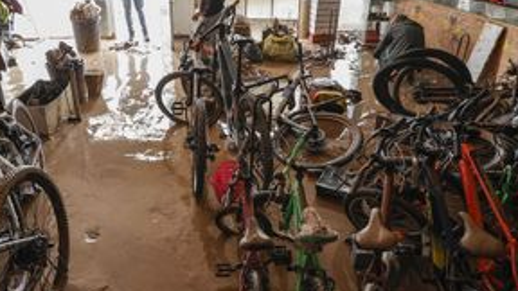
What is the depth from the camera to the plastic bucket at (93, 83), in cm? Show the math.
Edge pixels: (92, 69), (93, 101)
True size across the line of sight ≈ 39.5 cm
Size in the image = √((93 − 92)² + (101 − 69)²) = 32 px
Focal length ≈ 390 px
Distance from the camera = focal length × true size / size in the image = 390 × 39.5 / 32 = 481.4 cm
